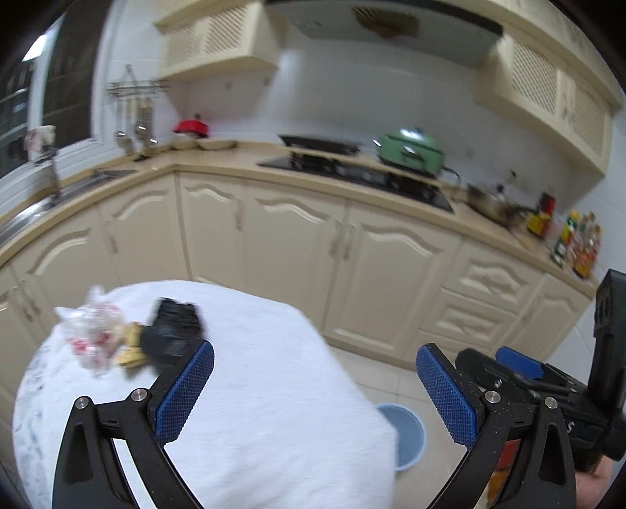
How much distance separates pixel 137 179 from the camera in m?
0.657

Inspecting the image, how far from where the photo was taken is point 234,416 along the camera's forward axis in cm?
20.6

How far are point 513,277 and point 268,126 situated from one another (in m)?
1.322

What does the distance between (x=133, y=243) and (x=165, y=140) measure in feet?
2.766

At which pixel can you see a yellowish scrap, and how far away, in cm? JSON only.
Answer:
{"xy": [131, 347], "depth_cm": 21.8}

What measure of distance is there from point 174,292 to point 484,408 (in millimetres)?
384

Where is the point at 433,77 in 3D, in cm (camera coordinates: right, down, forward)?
(54.8, -90.7, 78.0)

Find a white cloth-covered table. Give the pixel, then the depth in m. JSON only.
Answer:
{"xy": [250, 392], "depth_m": 0.232}

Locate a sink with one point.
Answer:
(47, 204)

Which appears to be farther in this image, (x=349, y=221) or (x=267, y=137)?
(x=267, y=137)

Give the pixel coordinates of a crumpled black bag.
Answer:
[172, 329]

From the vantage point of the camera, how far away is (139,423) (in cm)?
5.1

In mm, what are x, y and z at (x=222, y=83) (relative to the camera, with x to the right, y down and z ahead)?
(-538, -1110, 1061)

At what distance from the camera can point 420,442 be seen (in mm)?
649

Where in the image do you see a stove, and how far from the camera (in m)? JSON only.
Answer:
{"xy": [352, 168], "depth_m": 0.837}

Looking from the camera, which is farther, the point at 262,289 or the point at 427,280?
the point at 262,289

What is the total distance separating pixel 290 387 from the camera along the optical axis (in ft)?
0.800

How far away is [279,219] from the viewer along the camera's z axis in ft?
2.706

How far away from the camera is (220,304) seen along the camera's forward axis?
33.2 cm

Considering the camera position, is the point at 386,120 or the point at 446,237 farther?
the point at 386,120

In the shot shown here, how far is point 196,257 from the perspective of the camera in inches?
41.88

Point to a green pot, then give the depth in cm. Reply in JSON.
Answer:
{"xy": [411, 151], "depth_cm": 65.9}

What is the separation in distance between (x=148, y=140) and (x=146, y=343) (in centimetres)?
138.0
